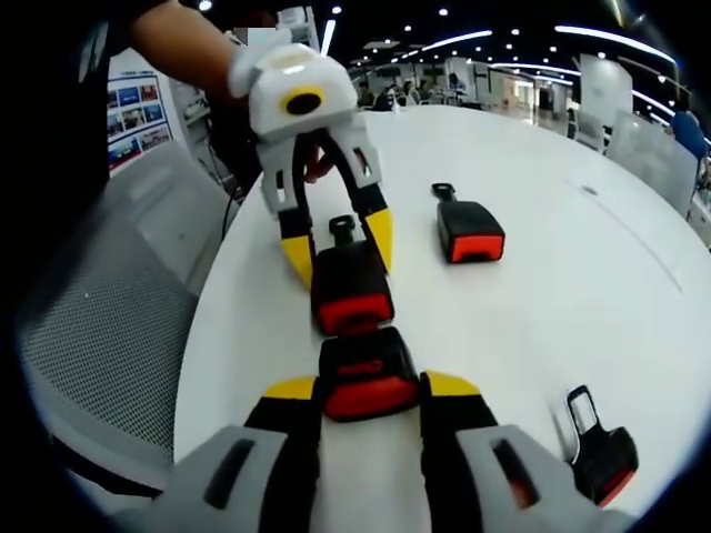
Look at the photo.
* **range to the point at <533, 315>:** 13.5cm
* **the point at <372, 92> depth:** 435.6cm
* **the point at <218, 291> camera distance:** 21.0cm
* **distance the point at <373, 201> to the point at <533, 315>:** 14.9cm
* **range to the point at <312, 163>:** 19.9cm
* **farther from lens, the point at <360, 446> or the point at <373, 201>:** The point at <373, 201>
* **direct distance the point at <557, 352>–the point at <218, 291>:** 29.9cm
